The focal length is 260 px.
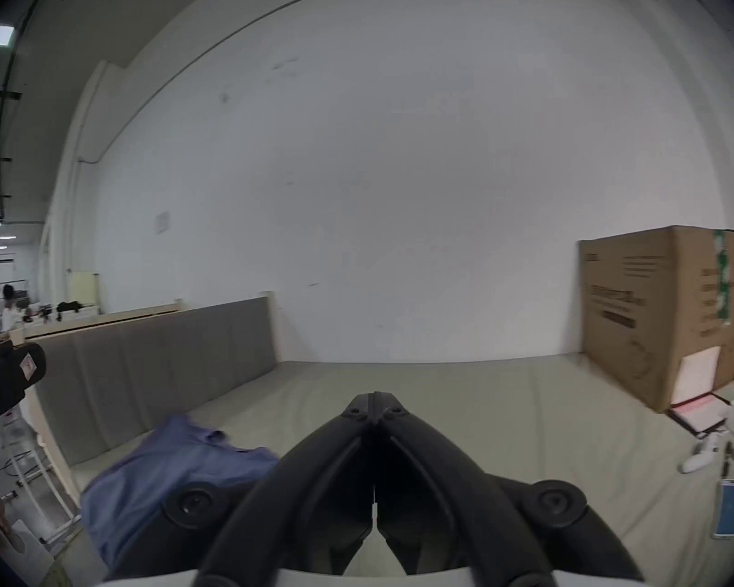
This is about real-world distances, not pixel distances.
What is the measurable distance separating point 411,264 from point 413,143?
0.565 meters

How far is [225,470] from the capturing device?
45.5 centimetres

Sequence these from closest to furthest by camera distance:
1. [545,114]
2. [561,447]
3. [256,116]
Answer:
[561,447] < [545,114] < [256,116]

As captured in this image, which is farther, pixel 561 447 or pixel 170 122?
pixel 170 122

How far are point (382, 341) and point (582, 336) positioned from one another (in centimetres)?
94.2

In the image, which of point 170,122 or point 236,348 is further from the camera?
point 170,122

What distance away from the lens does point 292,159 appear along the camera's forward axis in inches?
48.32

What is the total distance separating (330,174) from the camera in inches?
46.25

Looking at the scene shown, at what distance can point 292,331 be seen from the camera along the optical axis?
4.341 ft

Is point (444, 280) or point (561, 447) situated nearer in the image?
point (561, 447)

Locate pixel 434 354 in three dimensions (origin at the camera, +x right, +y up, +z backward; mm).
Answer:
(301, -273, -1117)

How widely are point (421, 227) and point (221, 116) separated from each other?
5.222 ft

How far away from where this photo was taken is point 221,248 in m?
1.419

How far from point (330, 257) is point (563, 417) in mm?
1113

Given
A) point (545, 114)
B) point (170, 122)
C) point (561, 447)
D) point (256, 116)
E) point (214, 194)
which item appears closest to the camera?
point (561, 447)

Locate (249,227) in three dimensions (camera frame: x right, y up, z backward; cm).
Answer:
(-66.4, 37.2, -134.1)

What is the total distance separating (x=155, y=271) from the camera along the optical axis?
1690mm

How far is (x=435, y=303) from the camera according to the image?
1.097 meters

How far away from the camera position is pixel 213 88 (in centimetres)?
137.0

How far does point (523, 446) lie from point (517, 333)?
0.648 m

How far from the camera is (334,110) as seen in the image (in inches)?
44.66

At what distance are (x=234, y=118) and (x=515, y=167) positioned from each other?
1.689 metres

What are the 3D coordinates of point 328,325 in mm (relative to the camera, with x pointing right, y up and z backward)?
(-190, -157, -1257)
